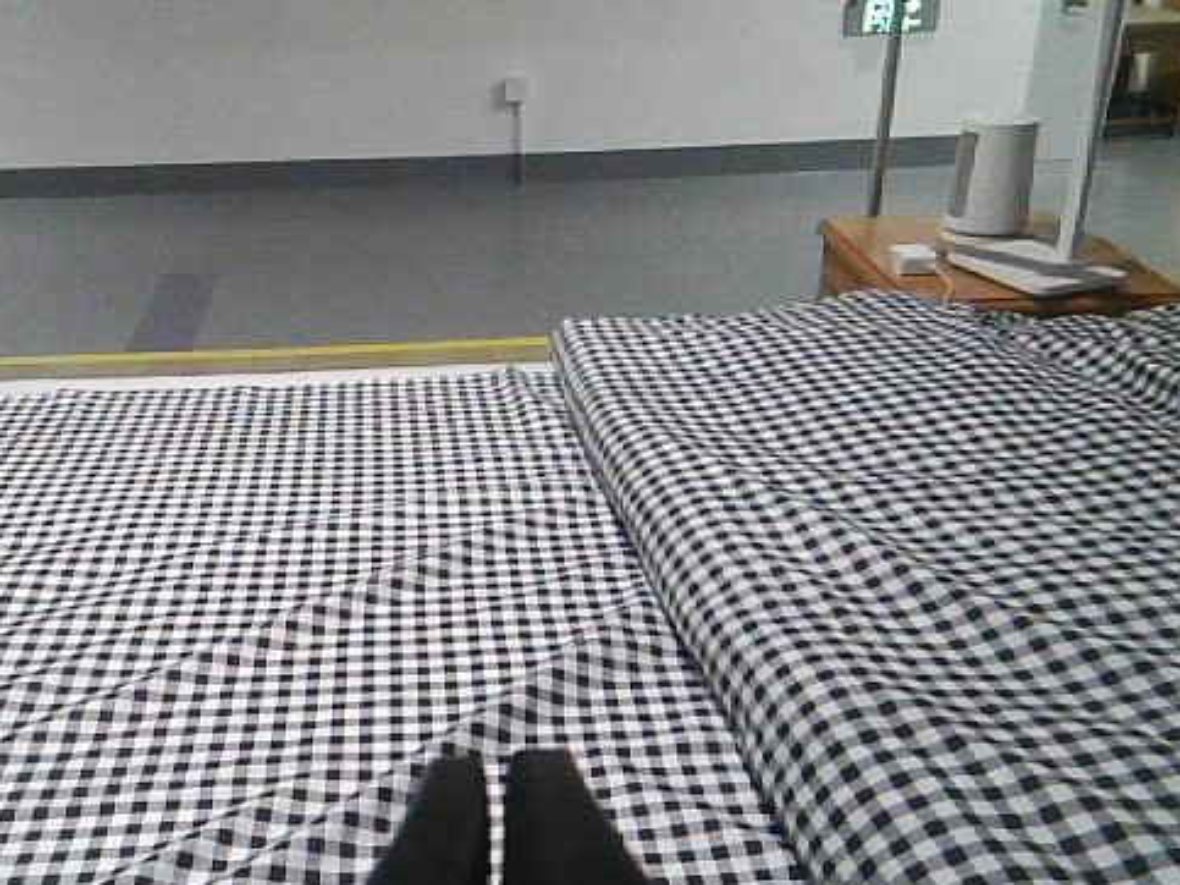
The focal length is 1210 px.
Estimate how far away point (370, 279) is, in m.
3.755
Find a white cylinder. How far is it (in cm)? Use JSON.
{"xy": [995, 169], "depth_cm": 190.1}
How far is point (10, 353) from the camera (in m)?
3.229
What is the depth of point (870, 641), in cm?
80.5
